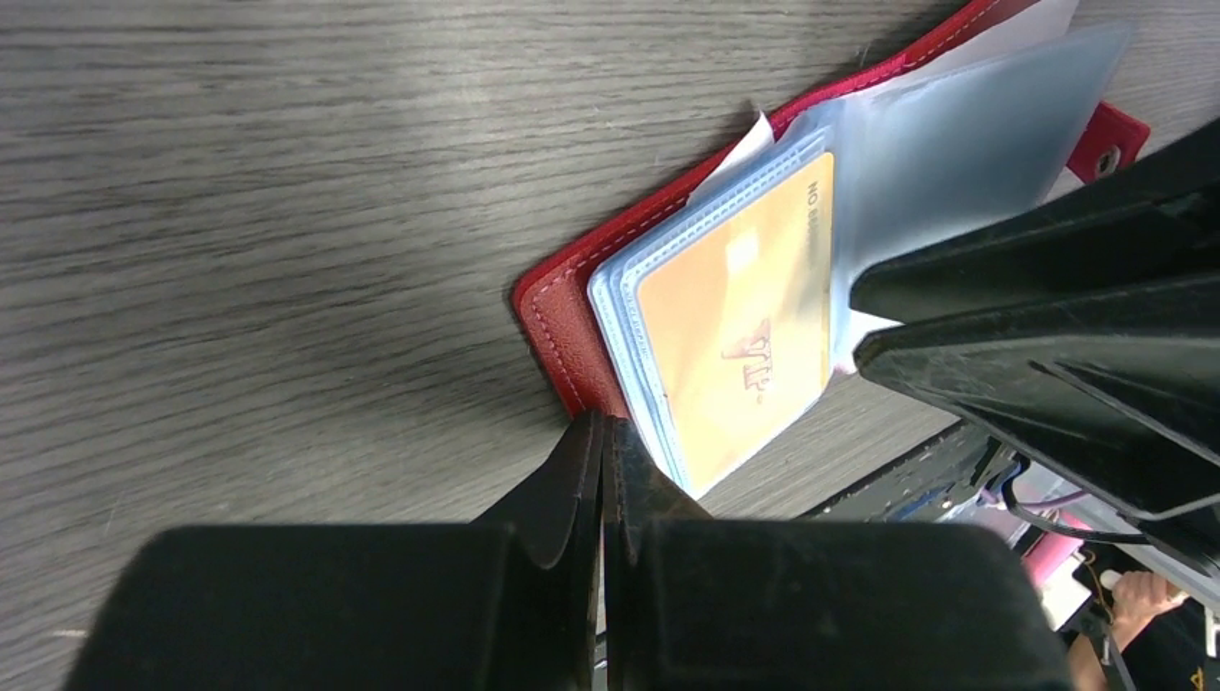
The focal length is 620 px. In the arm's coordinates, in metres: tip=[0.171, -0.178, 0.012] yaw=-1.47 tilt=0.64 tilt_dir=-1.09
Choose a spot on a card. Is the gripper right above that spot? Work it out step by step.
Card: at (740, 347)
Going straight down, the gripper lands at: (587, 414)
Gap right in the image ~ 0.038 m
Gap up in the image ~ 0.011 m
Image right, in the arm's axes = (cos(yaw), sin(yaw)) = (cos(-1.47), sin(-1.47)) = (0.101, -0.995)
Image up, in the arm's axes = (-sin(yaw), cos(yaw)) = (0.995, 0.101)
Move = gap right * image right + gap up * image up = 0.038 * (0.101, -0.995) + 0.011 * (0.995, 0.101) = (0.015, -0.037) m
Target = tip + move = (0.171, -0.178) + (0.015, -0.037) = (0.186, -0.215) m
Length of the move = sqrt(0.015**2 + (-0.037)**2) = 0.040 m
Lined up (within 0.02 m)? 0.040 >= 0.02, so no
